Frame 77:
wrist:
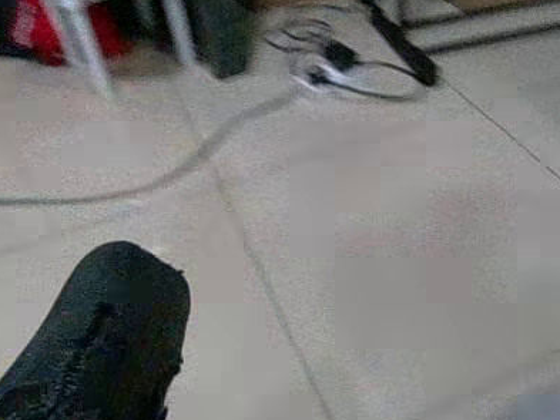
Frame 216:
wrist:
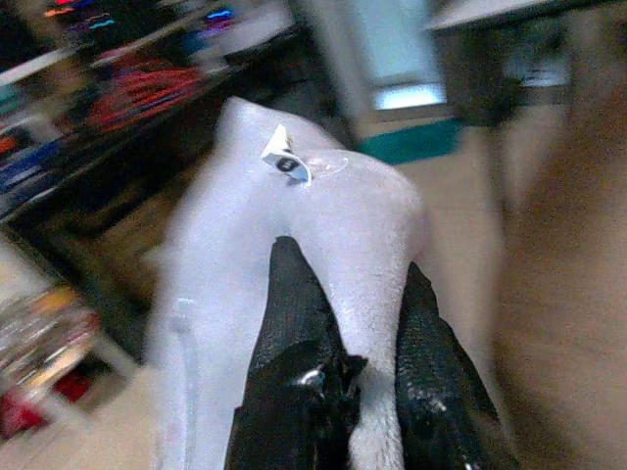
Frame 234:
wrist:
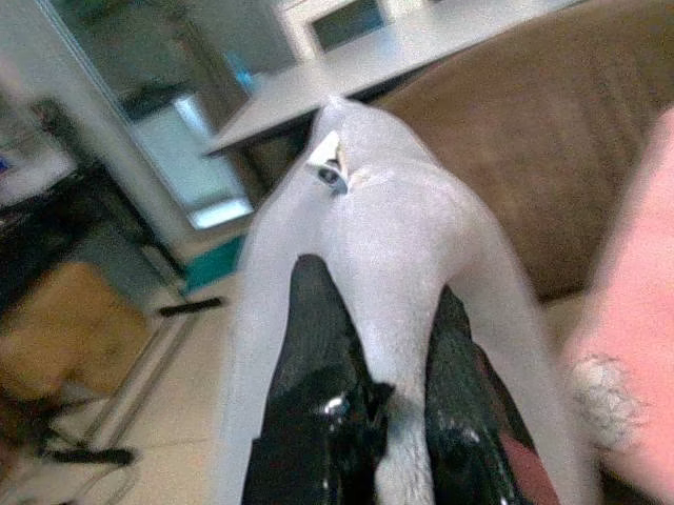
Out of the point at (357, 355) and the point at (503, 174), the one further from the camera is the point at (503, 174).
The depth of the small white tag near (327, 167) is 0.1 m.
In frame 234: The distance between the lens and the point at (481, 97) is 0.5 m.
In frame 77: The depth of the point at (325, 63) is 1.2 m.
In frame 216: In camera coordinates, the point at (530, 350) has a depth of 0.3 m.
